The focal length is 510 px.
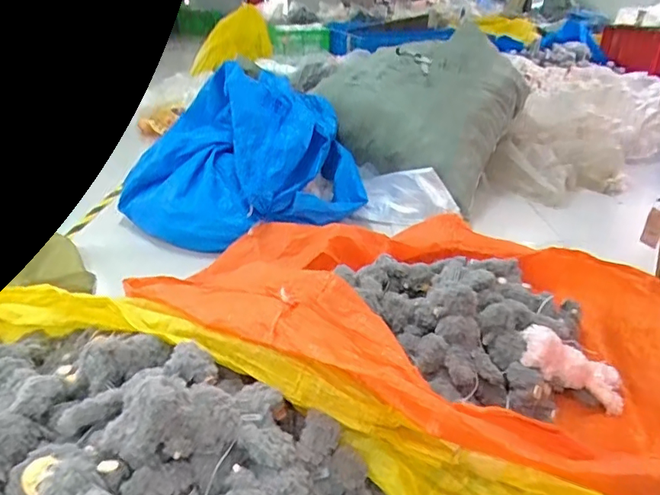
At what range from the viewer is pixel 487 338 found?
1.113 m

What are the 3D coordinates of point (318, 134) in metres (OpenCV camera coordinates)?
(-0.037, -0.384, 1.742)

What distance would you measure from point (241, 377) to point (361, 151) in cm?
116.7

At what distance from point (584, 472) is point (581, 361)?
499 millimetres

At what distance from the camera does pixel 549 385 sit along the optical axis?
1.063 meters

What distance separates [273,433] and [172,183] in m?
1.146

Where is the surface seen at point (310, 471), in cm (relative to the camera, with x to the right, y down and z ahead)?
(-2.7, 31.7, 72.6)

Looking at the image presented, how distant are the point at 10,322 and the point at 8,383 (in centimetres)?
29.2

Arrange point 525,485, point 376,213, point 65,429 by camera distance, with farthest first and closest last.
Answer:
point 376,213 → point 65,429 → point 525,485

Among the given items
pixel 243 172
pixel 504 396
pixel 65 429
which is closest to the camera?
pixel 65 429

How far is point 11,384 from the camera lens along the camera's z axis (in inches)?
33.08

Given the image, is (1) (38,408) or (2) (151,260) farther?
(2) (151,260)

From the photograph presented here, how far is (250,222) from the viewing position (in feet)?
5.393

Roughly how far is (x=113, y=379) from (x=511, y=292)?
910 millimetres

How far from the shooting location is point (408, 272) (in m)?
1.342

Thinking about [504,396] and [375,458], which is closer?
[375,458]

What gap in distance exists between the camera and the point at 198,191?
167.8 centimetres

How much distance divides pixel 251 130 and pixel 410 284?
0.716m

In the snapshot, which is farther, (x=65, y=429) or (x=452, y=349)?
(x=452, y=349)

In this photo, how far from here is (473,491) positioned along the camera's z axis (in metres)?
0.699

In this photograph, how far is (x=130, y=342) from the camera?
87.4 cm

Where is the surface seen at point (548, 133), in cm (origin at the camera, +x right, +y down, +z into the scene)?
(92.7, -48.4, 218.1)

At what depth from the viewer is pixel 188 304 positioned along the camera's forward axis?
929 mm
